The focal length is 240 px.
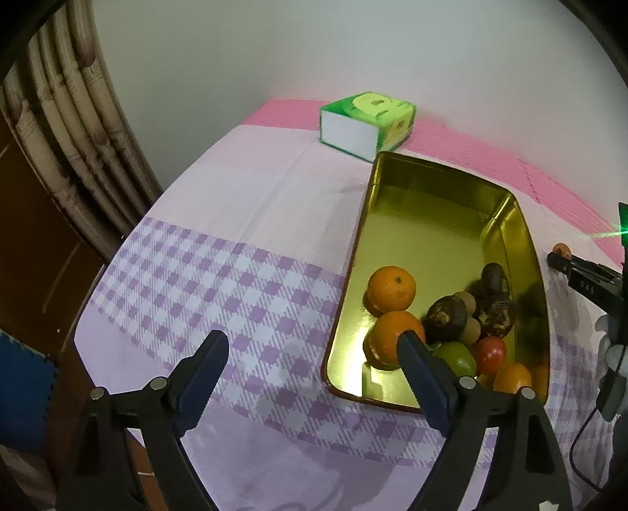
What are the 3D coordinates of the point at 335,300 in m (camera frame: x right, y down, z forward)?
(0.019, 0.028, 0.198)

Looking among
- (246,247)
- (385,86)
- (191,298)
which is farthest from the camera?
(385,86)

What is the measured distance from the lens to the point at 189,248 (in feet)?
0.766

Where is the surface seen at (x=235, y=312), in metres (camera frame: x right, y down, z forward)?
(-0.065, 0.039, 0.194)

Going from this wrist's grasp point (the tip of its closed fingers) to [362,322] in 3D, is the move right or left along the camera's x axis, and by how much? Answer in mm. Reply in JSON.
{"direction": "right", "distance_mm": 39}

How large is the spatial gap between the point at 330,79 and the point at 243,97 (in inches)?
9.03

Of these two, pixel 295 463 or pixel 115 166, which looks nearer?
pixel 295 463

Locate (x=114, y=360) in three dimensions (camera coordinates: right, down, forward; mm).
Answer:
(-198, 94, 168)

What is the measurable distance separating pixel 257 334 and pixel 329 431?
3.69 inches

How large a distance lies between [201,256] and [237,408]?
0.149 meters

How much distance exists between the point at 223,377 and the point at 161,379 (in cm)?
10.8

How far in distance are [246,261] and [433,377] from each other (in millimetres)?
186

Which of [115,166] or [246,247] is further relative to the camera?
[115,166]

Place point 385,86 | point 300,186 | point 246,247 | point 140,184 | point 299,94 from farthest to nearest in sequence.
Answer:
1. point 140,184
2. point 299,94
3. point 385,86
4. point 300,186
5. point 246,247

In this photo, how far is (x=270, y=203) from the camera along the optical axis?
0.856ft

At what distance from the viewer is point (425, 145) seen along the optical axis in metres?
0.337

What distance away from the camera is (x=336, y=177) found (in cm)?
28.3

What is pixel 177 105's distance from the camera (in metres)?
0.532

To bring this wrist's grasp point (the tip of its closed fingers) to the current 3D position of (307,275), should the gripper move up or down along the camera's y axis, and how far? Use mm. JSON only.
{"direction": "up", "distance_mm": 27}

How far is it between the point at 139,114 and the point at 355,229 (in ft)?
3.024

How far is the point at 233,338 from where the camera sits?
18.2 centimetres

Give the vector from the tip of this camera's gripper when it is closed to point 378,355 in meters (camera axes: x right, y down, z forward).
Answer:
(0.045, 0.024, 0.020)

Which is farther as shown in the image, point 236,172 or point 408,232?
point 236,172

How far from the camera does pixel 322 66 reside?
0.369 metres

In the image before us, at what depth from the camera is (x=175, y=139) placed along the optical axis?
66.0 centimetres

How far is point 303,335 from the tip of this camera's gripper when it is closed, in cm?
5.5

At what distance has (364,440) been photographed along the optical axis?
138 millimetres
